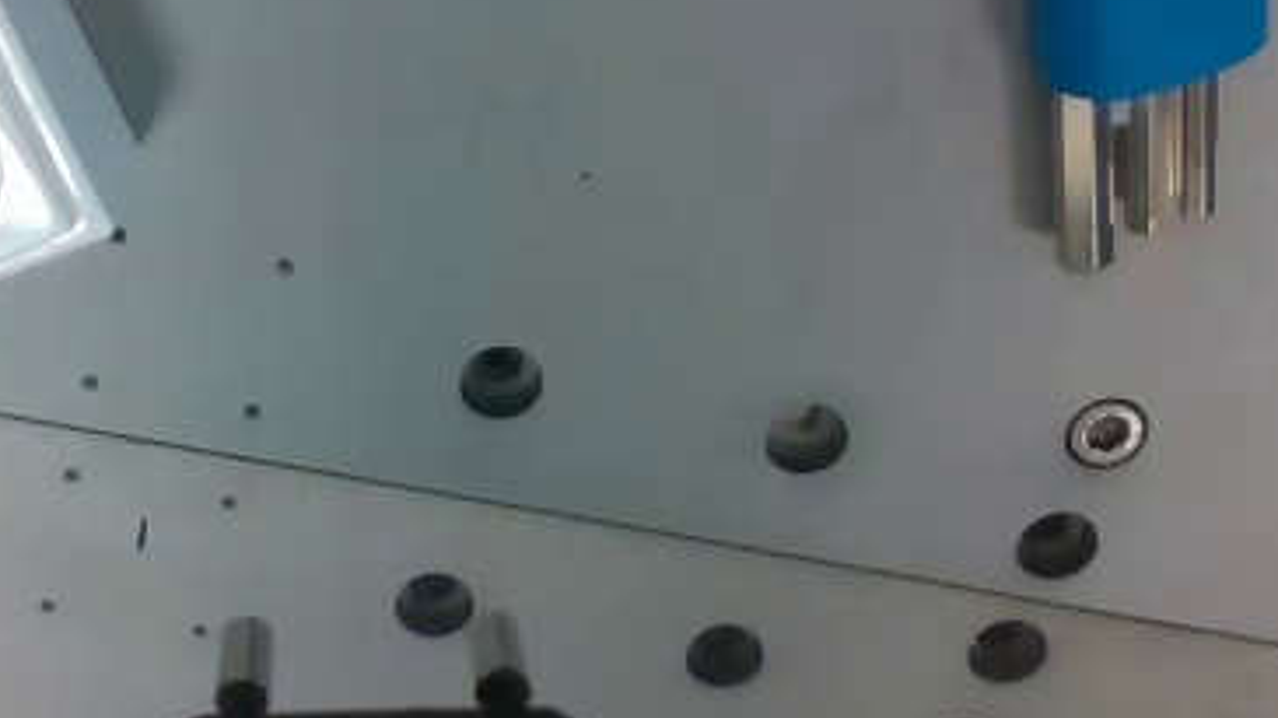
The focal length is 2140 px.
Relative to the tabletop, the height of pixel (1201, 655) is 0.0 in.
